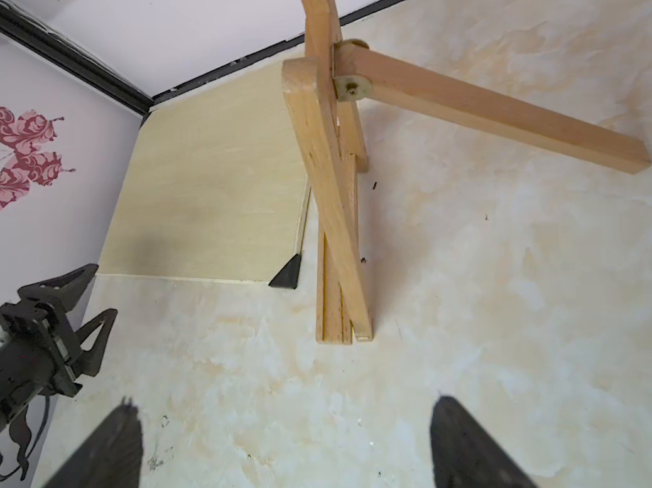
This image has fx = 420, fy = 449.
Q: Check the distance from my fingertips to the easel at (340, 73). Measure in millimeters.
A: 151 mm.
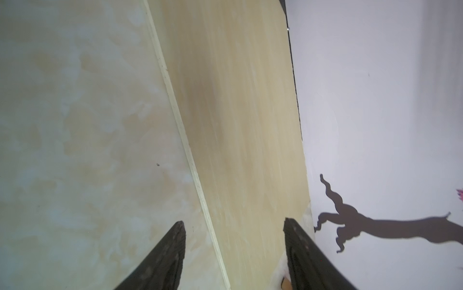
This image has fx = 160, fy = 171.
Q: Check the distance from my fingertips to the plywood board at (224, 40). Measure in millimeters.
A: 214 mm.
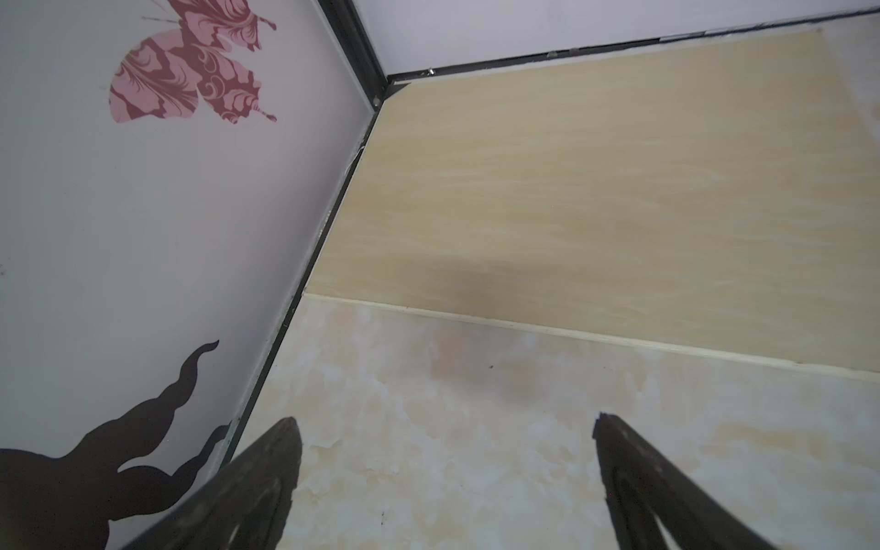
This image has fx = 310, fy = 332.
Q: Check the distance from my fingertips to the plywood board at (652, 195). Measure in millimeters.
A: 258 mm.
